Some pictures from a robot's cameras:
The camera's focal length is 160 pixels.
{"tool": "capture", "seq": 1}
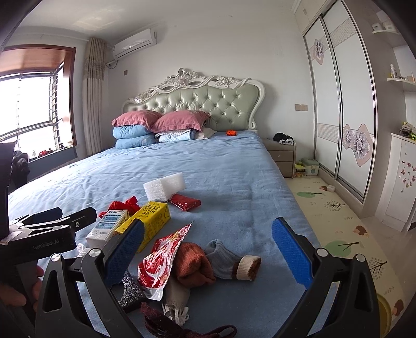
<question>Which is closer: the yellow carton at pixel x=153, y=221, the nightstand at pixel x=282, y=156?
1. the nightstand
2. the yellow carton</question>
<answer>2</answer>
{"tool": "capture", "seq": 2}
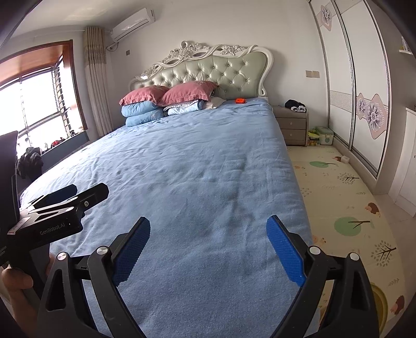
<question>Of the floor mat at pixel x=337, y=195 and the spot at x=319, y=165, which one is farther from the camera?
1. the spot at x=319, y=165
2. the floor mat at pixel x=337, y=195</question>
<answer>1</answer>
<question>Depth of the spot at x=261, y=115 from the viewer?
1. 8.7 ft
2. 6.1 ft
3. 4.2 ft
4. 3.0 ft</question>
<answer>4</answer>
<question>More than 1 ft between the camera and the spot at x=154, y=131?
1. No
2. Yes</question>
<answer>2</answer>
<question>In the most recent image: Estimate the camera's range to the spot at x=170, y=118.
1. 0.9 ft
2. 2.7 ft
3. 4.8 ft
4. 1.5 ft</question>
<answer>3</answer>
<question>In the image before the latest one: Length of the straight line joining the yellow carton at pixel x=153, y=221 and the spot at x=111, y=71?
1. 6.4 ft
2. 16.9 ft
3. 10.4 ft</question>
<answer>3</answer>
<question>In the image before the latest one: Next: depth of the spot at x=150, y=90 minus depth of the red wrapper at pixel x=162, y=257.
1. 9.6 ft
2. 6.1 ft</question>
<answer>2</answer>
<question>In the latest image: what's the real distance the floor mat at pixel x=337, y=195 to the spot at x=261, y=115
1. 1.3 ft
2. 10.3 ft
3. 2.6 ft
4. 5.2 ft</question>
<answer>3</answer>
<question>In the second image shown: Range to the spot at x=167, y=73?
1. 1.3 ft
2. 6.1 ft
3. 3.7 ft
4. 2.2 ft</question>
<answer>2</answer>
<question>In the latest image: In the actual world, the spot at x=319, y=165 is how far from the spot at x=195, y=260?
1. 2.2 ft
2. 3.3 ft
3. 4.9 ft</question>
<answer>3</answer>
